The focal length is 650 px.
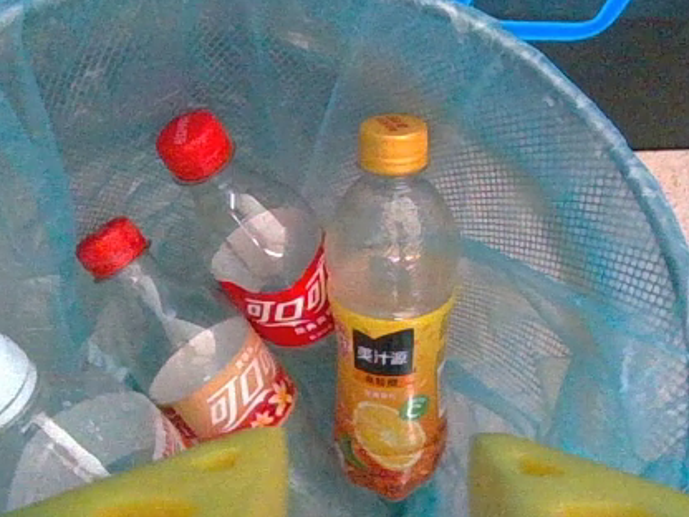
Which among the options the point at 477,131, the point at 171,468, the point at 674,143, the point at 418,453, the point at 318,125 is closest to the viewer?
the point at 171,468

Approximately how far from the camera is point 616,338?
217 mm

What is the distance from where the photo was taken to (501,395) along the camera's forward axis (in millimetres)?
310

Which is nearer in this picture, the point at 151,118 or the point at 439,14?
the point at 439,14

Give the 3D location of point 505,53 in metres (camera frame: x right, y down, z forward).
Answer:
(0.062, -0.078, 0.241)

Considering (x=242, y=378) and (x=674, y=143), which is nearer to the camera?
(x=242, y=378)

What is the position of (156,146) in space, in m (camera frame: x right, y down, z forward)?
(-0.084, -0.050, 0.290)

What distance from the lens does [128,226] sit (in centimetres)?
30.8

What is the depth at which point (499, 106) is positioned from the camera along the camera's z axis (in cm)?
25.2

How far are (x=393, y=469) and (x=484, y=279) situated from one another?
4.65 inches

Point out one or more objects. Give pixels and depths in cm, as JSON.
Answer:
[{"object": "bin", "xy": [616, 262], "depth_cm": 22.7}, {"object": "orange juice bottle", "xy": [393, 330], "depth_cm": 30.0}]

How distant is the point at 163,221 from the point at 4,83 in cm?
12.9

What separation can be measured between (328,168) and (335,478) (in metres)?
0.195

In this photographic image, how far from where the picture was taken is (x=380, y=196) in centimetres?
28.3

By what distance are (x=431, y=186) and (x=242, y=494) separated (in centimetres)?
23.0

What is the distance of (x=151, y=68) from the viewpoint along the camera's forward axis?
0.842 ft

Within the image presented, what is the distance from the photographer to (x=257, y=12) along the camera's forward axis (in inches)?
9.85

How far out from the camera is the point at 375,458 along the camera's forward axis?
0.348 metres
